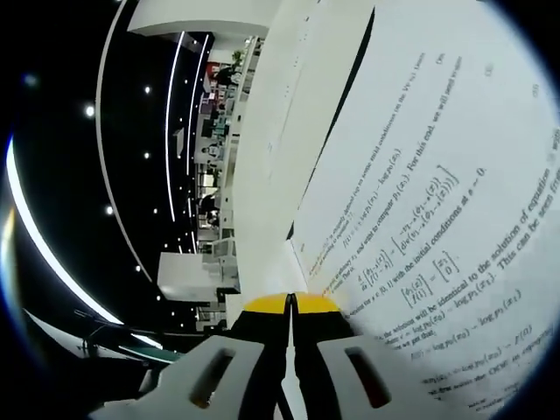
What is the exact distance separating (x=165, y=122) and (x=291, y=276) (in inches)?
207.42

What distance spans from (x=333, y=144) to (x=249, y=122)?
1.596ft

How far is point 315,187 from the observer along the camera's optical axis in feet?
0.385

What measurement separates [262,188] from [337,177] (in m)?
0.209

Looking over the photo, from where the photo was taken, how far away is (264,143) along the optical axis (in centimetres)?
29.3

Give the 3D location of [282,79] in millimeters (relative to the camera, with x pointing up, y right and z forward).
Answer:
(202, -8, 223)

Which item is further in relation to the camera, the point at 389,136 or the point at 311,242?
the point at 311,242

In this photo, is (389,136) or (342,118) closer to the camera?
(389,136)

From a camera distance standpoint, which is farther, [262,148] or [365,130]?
[262,148]

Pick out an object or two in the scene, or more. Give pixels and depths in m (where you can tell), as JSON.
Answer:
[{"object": "printed page", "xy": [437, 220]}, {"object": "blank sheet", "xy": [294, 267], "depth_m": 0.149}]

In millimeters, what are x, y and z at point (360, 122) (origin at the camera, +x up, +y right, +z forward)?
(44, 35, 77)

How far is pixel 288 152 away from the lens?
187 millimetres

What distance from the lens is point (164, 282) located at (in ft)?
11.437

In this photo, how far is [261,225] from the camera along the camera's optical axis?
29.0cm

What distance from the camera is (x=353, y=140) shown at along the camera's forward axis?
0.270 feet

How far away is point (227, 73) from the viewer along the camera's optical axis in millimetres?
2891

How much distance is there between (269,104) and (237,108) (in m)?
1.857

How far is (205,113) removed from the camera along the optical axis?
13.027 ft
